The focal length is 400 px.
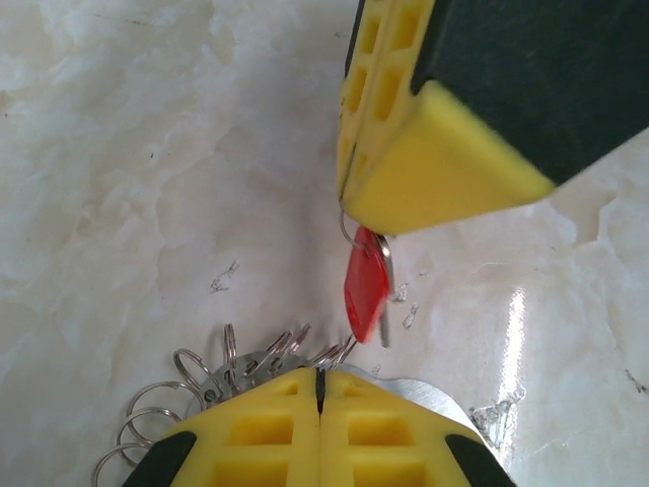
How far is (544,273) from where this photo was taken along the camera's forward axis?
16.7 centimetres

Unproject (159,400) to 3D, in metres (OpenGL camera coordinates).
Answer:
(-0.058, -0.056, -0.145)

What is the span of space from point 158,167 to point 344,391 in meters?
0.147

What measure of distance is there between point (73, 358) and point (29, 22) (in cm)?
19.5

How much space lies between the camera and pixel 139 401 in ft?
0.476

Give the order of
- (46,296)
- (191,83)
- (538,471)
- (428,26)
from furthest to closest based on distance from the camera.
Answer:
(191,83) > (46,296) > (538,471) > (428,26)

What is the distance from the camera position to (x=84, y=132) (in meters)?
0.193

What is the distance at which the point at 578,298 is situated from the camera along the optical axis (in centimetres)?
16.3

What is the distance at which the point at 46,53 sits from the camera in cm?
21.3

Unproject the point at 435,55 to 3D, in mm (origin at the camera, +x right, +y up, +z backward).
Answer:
(18, 29, -61)

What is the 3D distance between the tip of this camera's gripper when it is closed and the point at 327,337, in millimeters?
62

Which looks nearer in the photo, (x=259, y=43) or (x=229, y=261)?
(x=229, y=261)

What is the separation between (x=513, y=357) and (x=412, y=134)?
12.1 centimetres

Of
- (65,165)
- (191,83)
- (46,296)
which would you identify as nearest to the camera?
(46,296)

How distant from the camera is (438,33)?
0.060m

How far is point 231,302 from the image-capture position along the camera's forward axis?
0.161 meters

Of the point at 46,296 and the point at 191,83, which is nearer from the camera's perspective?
the point at 46,296

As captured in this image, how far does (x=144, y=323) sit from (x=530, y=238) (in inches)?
6.53

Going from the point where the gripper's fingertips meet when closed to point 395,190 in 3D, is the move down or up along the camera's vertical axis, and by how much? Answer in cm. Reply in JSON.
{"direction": "up", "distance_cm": 4.6}

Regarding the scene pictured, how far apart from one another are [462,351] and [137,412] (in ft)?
0.405

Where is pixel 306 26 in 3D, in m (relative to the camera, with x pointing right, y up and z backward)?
(-0.006, 0.124, -0.224)

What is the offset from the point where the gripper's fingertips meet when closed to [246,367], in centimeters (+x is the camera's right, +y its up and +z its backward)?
(-2.8, -1.1, -5.7)

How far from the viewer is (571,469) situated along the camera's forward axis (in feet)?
0.453

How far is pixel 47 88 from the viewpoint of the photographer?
203mm

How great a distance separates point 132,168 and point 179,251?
0.050m

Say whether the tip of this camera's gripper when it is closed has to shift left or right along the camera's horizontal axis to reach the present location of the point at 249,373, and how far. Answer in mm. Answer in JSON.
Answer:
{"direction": "left", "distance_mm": 26}

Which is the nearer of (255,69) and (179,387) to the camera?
(179,387)
